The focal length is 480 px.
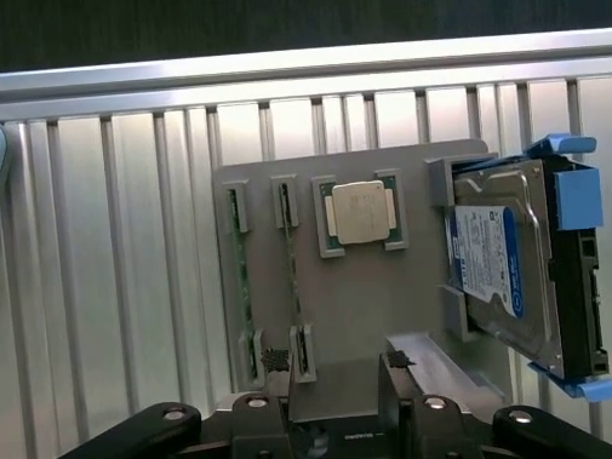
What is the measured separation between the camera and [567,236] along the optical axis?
0.21 meters

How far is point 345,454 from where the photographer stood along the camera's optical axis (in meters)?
0.30

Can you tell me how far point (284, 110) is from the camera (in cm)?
35.8

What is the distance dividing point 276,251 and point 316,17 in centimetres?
99.5

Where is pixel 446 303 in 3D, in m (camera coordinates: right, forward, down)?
(0.104, 0.350, 0.054)

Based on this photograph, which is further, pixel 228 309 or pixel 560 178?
pixel 228 309

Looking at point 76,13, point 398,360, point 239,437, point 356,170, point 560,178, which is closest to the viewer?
point 239,437

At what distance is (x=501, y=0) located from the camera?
3.929 ft

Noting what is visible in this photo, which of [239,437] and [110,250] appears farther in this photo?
[110,250]

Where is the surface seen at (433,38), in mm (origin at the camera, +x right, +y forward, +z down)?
(325, 1193, -489)

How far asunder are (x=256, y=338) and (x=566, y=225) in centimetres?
21.5

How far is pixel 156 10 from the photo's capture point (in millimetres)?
1171

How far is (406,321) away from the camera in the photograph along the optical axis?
359 millimetres

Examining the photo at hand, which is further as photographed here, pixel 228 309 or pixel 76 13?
pixel 76 13

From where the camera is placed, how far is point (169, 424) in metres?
0.10

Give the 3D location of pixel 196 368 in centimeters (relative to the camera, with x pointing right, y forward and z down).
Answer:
(-8.2, 36.6, 10.6)

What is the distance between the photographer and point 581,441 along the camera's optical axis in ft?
0.30

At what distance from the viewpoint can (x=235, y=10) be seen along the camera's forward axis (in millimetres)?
1176

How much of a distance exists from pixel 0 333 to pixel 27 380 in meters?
0.04

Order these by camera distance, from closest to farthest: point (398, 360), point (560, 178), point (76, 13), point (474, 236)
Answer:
point (398, 360)
point (560, 178)
point (474, 236)
point (76, 13)

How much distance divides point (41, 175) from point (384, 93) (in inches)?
10.42

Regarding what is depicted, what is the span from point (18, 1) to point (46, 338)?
114.9 cm

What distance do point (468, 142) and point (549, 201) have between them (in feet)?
0.52
